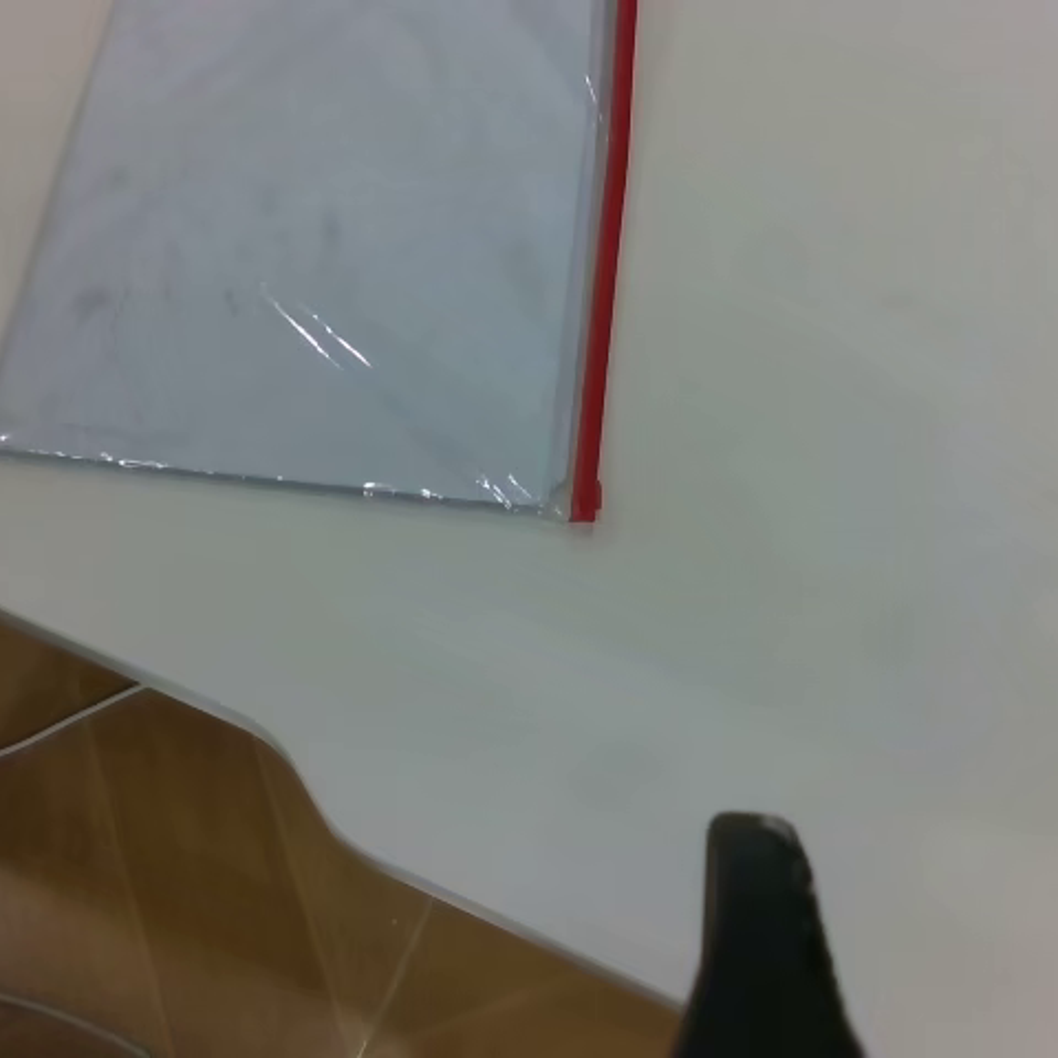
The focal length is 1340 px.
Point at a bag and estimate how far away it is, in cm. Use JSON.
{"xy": [340, 243], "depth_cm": 54.9}
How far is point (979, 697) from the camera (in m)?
0.476
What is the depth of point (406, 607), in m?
0.484
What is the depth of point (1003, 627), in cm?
48.7
